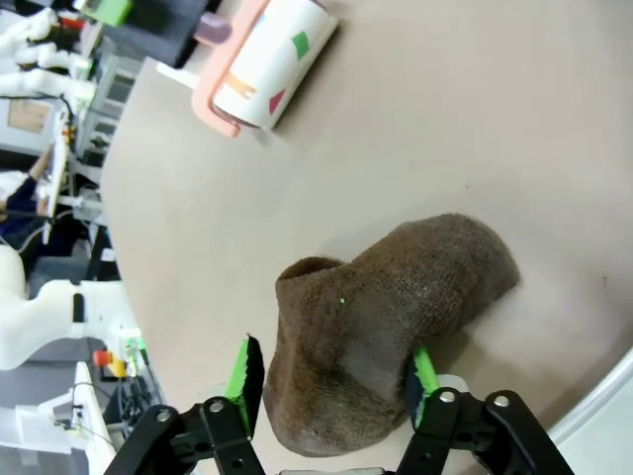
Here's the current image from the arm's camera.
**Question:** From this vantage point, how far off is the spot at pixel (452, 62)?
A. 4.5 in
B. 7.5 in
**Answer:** B

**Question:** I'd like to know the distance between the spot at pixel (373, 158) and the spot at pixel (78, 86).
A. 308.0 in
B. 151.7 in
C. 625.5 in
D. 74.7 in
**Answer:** D

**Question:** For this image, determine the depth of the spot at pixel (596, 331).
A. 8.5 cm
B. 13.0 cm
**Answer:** B

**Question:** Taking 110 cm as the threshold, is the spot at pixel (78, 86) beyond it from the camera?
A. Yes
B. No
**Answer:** A

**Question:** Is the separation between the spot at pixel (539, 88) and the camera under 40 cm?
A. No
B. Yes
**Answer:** B

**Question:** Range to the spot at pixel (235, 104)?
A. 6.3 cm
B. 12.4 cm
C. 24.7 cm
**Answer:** C

